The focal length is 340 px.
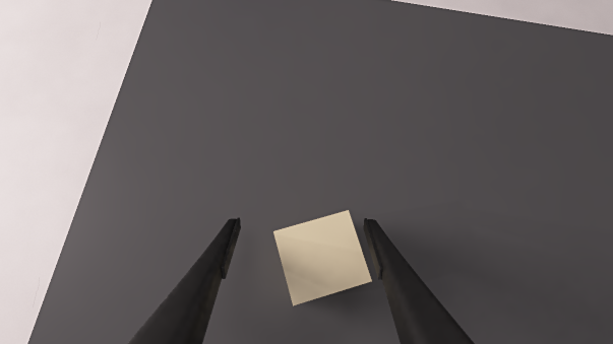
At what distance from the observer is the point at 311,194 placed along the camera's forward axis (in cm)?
22.3

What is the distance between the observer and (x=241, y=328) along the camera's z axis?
198mm

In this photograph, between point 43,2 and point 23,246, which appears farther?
point 43,2

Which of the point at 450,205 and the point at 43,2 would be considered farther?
the point at 43,2

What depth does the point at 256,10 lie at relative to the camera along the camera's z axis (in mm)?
265

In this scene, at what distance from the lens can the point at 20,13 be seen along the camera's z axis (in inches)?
10.12

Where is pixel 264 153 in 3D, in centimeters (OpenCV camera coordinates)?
(-2.8, -1.2, 23.0)

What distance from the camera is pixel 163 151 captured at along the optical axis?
228 millimetres

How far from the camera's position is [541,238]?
221mm

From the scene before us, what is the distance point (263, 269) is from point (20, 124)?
0.638ft

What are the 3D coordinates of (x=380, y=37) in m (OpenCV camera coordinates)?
(0.057, -0.104, 0.263)

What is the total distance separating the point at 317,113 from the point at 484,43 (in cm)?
14.4

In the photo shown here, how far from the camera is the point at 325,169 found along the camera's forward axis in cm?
22.9

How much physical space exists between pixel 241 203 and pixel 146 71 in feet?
0.398

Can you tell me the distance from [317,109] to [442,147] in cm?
9.1

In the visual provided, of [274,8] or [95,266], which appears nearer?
[95,266]

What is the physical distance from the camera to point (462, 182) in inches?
9.08

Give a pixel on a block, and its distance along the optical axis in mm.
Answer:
(321, 257), 175 mm
